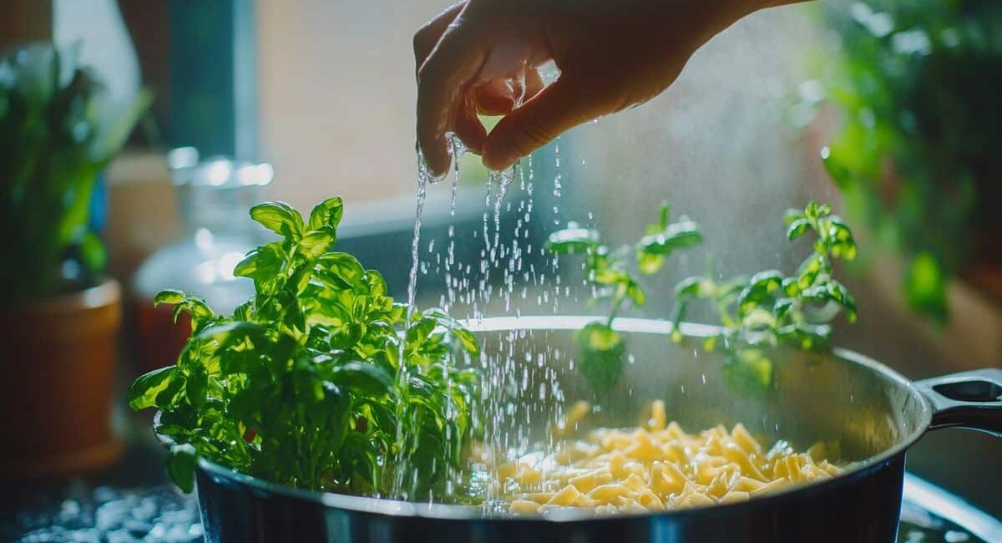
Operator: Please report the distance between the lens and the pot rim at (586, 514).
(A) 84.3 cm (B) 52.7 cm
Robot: (B)
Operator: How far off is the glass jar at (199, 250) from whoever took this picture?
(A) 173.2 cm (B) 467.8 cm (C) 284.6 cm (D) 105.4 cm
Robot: (D)
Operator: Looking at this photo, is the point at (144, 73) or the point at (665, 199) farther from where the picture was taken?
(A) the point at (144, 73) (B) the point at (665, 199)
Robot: (A)
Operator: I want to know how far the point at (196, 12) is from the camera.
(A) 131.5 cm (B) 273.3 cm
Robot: (A)
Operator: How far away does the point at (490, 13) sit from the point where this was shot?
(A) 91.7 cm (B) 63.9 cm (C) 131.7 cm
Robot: (B)
